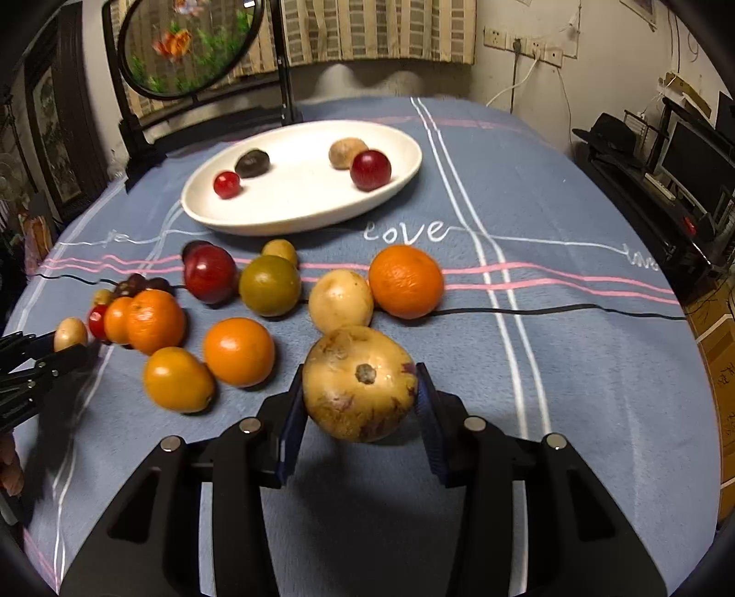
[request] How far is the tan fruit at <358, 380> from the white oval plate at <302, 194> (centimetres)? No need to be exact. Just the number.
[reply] 22
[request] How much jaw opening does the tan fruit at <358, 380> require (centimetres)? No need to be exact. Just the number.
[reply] 4
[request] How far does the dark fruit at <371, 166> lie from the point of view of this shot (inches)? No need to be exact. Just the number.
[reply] 9
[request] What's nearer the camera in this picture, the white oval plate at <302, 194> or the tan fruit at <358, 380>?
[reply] tan fruit
